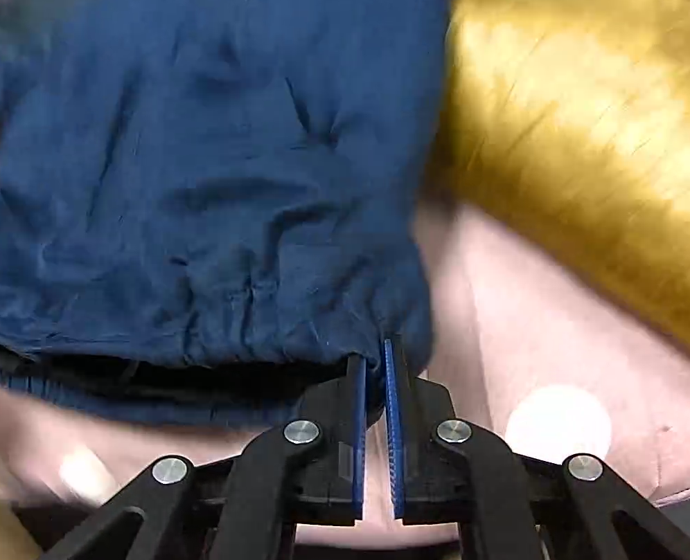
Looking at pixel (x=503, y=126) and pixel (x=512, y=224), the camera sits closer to pixel (x=503, y=126).
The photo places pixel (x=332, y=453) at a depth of 81mm.
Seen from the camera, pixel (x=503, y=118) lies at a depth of 215mm.
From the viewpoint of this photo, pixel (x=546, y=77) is 199mm away.
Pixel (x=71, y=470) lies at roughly 316mm from the camera.
